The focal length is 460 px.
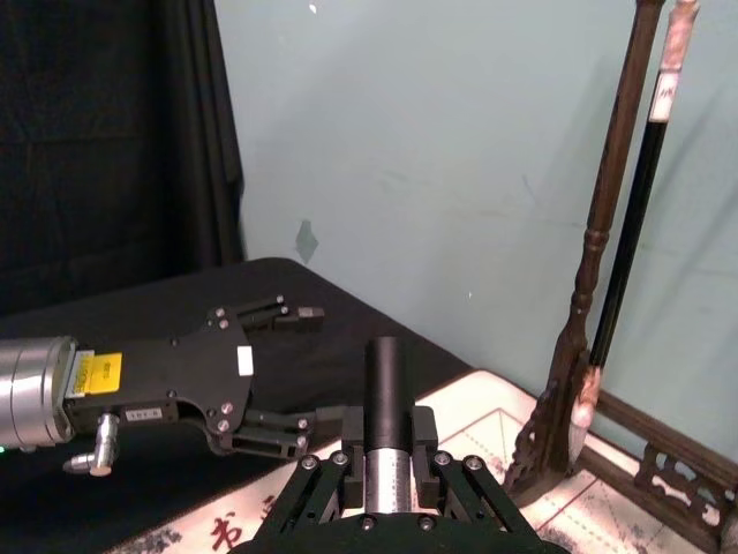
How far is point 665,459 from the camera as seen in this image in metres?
0.255

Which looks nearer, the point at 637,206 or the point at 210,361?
the point at 637,206

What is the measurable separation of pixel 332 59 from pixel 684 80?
38.6cm

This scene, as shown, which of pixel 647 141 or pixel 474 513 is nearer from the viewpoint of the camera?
pixel 474 513

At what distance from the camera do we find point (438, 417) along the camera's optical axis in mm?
413

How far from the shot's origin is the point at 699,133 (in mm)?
290

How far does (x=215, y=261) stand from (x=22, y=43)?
0.413 m

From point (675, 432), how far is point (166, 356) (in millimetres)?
286

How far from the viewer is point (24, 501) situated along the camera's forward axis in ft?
1.063

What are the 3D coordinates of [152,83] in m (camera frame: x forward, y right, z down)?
(0.748, -0.354, -0.321)

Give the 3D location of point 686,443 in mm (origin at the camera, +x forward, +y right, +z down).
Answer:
(243, 173, 90)

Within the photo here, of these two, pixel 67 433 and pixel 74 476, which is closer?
pixel 67 433

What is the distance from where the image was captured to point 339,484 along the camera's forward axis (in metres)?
0.138

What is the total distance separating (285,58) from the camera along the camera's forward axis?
24.56 inches

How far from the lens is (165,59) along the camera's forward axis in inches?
28.93

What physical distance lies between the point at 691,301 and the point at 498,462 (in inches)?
7.31

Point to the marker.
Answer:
(384, 386)

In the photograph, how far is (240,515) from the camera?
0.317 m
